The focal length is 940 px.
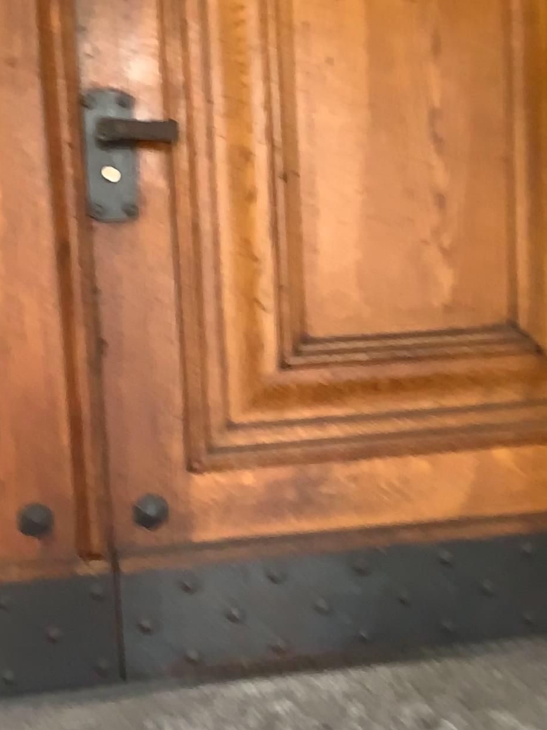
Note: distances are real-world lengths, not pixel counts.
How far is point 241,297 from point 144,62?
44 centimetres

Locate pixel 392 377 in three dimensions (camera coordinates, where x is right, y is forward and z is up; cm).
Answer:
(22, 175, -2)

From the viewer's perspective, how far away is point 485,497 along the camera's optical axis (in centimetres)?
182

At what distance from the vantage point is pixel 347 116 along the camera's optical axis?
66.6 inches

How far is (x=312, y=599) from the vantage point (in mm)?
1764

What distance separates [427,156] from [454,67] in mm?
166

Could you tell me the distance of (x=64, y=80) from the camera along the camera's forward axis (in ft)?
5.29

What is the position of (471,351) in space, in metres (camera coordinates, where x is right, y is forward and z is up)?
(0.37, 1.77, 0.03)

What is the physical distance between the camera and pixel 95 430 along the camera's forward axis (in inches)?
65.5

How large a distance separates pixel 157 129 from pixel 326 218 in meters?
0.34

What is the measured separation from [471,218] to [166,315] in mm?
595

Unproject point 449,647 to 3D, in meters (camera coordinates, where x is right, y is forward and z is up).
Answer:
(0.33, 1.79, -0.54)

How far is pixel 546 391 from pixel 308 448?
476mm

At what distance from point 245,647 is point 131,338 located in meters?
0.61

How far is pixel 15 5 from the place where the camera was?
159cm

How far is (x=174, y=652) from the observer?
5.66ft

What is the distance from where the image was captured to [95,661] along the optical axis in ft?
5.58

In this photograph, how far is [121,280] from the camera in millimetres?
1659
